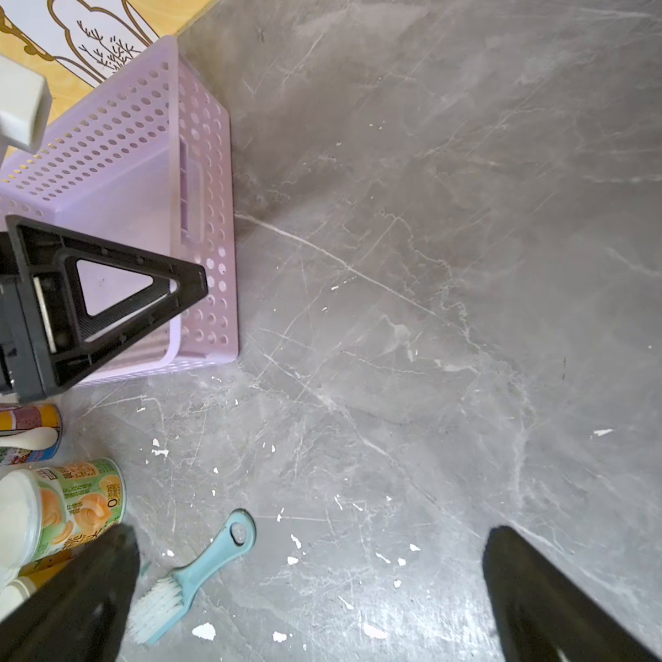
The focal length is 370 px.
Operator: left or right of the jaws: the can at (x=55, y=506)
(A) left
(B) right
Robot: A
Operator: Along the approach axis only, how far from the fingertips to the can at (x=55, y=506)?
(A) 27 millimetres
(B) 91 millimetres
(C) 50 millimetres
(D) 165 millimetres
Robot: D
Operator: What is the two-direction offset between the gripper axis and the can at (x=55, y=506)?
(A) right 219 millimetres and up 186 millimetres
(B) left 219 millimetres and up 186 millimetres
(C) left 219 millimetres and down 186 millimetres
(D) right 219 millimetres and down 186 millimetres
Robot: C
